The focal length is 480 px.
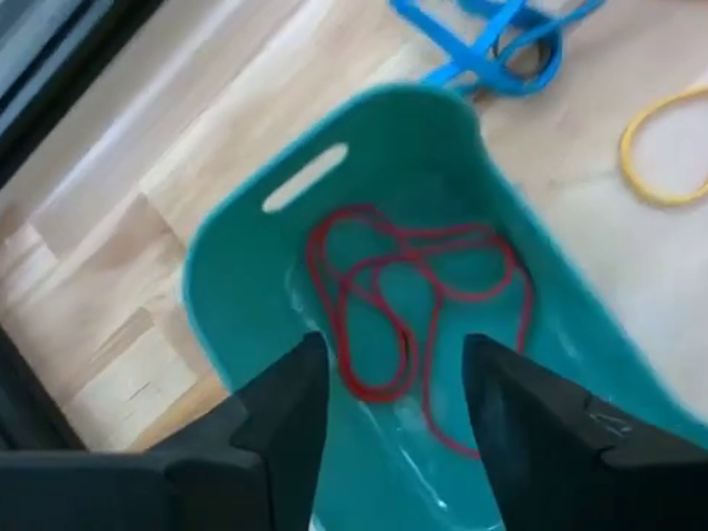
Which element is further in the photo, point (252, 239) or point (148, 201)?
point (148, 201)

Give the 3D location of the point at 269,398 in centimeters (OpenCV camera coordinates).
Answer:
(-1.3, 2.0, 7.3)

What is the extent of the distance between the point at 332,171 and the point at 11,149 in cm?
17.2

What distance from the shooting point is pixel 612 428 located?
63 mm

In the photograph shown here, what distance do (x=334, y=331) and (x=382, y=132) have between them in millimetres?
82

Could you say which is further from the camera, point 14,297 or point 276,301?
point 14,297

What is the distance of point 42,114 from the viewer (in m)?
0.224

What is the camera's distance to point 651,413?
148 mm

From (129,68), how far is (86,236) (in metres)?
0.081

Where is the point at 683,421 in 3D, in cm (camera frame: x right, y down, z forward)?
(9.4, 4.4, 13.4)

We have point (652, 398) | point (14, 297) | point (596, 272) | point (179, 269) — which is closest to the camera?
point (652, 398)

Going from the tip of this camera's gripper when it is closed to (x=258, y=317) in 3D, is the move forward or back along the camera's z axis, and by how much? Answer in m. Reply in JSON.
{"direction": "forward", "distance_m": 0.065}

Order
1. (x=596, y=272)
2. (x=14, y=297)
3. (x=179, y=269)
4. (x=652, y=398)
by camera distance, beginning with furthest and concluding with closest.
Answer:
(x=14, y=297)
(x=179, y=269)
(x=596, y=272)
(x=652, y=398)

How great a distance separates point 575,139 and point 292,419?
159 mm

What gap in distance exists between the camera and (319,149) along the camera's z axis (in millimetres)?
145

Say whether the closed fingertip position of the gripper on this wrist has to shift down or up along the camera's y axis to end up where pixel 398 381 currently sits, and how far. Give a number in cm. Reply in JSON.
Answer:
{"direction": "down", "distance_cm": 2.6}

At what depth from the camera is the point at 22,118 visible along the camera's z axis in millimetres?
218

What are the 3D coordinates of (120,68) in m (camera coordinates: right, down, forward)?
(-0.110, -0.092, 0.223)

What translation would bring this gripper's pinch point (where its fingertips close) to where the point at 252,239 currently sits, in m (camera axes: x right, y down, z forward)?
(-0.045, -0.029, 0.057)

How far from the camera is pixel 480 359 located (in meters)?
0.093

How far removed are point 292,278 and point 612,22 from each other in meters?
0.155

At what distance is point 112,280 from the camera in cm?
22.3

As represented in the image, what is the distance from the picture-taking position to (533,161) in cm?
18.2

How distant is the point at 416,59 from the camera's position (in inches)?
7.58

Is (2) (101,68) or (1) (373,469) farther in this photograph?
(2) (101,68)

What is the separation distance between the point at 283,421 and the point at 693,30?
0.199 m

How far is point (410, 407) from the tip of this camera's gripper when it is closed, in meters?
0.087
